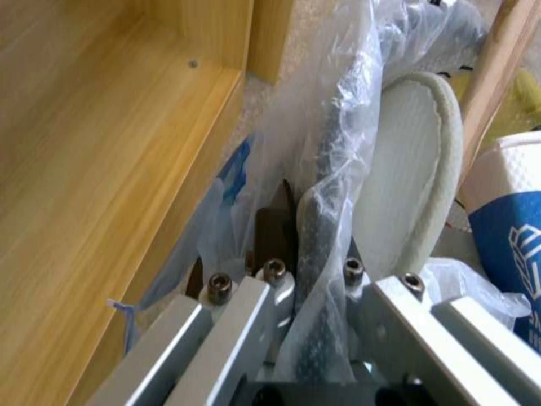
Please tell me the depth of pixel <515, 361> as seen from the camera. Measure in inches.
2.5 inches
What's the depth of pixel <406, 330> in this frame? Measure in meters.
0.073 meters
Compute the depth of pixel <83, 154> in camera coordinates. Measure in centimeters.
33.6 centimeters
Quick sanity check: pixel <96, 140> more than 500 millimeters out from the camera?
no
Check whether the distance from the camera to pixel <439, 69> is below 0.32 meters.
yes
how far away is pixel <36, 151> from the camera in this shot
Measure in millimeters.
326 millimeters
